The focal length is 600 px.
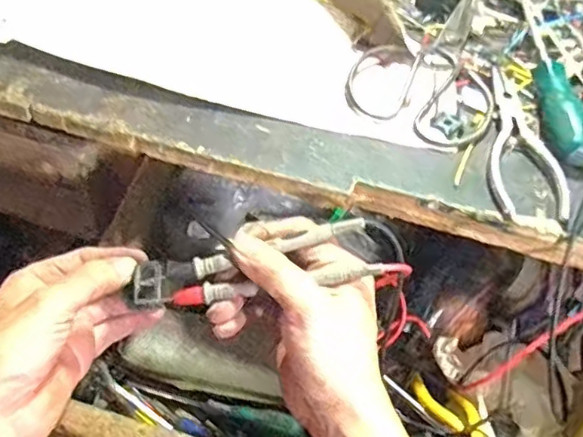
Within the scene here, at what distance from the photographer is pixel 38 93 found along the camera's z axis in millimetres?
435

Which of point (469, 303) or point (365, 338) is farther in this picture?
point (469, 303)

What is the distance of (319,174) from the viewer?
0.417 meters

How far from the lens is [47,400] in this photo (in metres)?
0.352

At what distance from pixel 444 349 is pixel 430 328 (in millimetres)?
21

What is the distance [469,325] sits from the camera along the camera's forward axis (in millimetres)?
527

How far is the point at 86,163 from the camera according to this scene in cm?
51.4

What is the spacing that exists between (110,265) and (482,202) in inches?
9.85

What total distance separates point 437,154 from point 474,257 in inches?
5.38

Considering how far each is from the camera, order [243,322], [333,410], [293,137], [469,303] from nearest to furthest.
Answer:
[333,410], [243,322], [293,137], [469,303]

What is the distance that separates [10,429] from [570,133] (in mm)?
412

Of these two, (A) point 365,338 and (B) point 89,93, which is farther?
(B) point 89,93

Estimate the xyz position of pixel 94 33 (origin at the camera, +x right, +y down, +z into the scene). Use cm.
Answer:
(-19.7, -18.5, 56.6)

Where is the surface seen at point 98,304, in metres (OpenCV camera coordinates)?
(-0.135, 0.060, 0.415)

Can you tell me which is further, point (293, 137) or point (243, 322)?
point (293, 137)

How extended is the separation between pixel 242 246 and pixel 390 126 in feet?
0.528

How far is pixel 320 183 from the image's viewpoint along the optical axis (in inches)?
16.21

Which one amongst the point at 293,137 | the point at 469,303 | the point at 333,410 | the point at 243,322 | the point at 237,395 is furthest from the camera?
the point at 469,303

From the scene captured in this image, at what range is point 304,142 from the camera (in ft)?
1.427

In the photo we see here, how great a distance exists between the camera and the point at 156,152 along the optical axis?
1.380 ft

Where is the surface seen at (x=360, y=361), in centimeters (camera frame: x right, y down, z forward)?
(3.8, 8.0, 35.2)

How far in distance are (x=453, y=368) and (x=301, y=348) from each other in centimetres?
20.5

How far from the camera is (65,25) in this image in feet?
1.813
